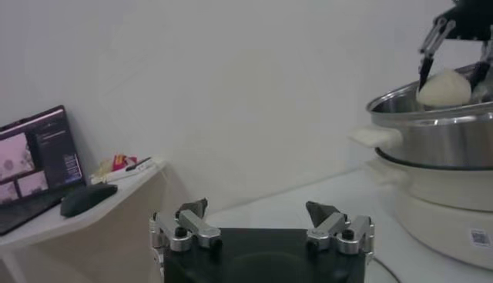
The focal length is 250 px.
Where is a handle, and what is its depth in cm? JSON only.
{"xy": [372, 135], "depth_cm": 36.4}
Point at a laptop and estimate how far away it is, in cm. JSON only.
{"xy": [41, 174], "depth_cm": 77.3}
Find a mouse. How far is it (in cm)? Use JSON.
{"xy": [82, 198], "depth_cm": 48.4}
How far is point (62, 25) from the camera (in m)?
0.707
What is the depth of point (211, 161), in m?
0.748
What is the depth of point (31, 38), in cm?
72.4
